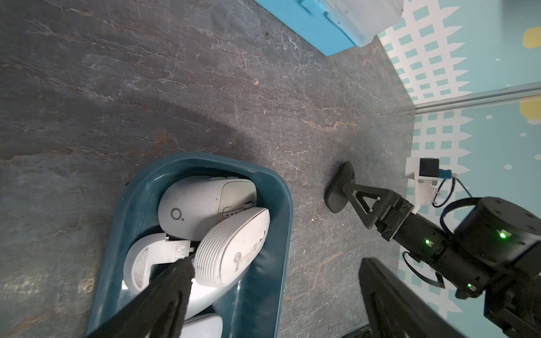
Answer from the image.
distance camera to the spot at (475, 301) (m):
0.56
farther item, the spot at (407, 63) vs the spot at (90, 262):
spot at (407, 63)
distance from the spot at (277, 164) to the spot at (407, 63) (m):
0.64
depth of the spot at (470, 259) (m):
0.25
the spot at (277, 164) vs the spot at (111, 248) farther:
spot at (277, 164)
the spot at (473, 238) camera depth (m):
0.24
